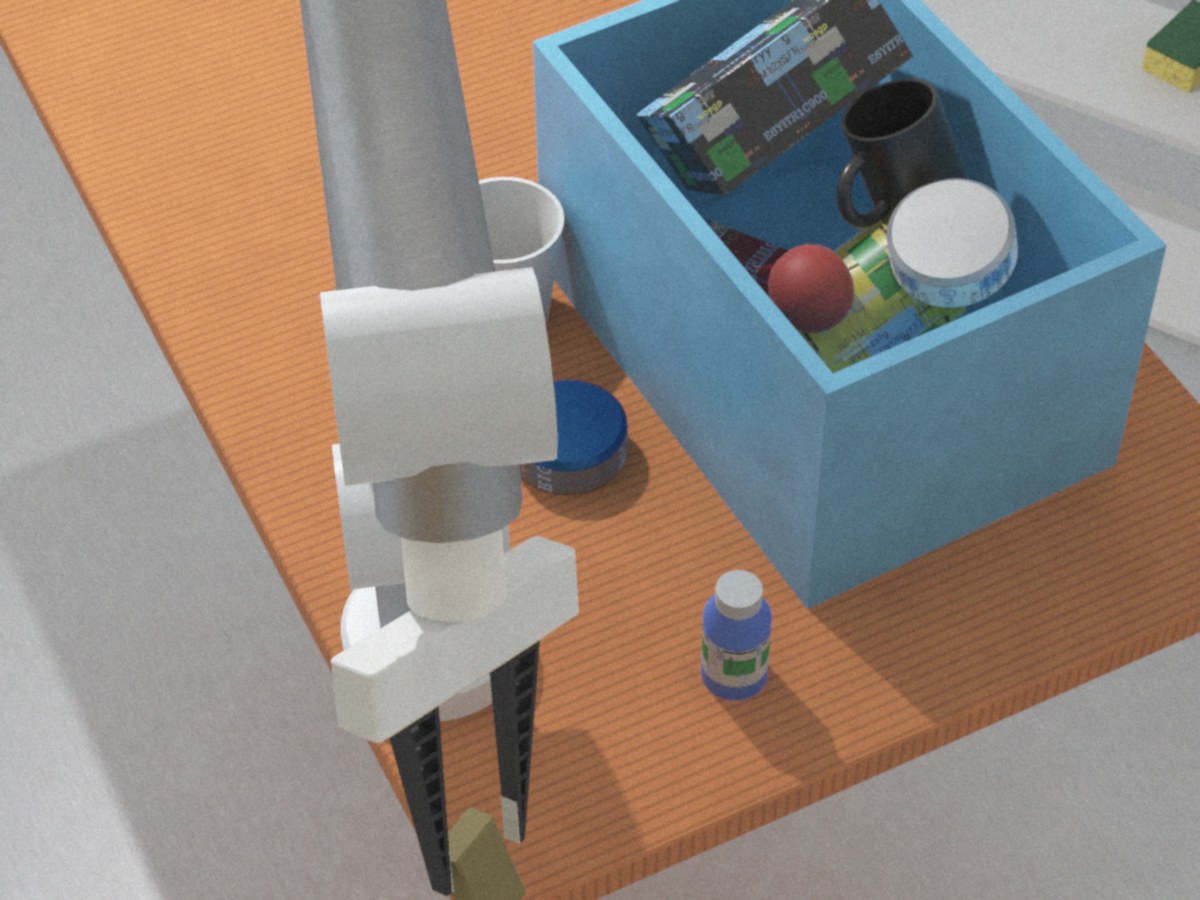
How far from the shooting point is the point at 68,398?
2885 mm

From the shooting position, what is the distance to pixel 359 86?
1215 mm

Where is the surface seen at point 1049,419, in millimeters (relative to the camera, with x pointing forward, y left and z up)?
(1694, -304, 21)

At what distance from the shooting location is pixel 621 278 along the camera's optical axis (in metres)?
1.78

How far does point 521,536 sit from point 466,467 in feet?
1.90

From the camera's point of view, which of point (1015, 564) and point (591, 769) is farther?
point (1015, 564)

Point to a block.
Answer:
(481, 860)

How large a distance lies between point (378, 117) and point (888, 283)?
602 mm

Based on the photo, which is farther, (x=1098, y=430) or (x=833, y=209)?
(x=833, y=209)

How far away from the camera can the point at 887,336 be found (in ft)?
5.68

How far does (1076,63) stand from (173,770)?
1.26m

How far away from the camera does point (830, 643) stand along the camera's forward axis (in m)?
1.69

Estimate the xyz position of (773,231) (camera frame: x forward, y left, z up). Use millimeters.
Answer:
(1936, -134, 169)

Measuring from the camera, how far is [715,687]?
1652 millimetres

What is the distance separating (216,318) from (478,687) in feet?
1.37

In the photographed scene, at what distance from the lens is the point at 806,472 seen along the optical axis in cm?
161.3

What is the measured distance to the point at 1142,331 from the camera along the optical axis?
5.502ft

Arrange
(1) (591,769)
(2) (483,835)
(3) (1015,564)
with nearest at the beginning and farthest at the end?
(2) (483,835), (1) (591,769), (3) (1015,564)

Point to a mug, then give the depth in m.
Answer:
(895, 147), 1.680 m
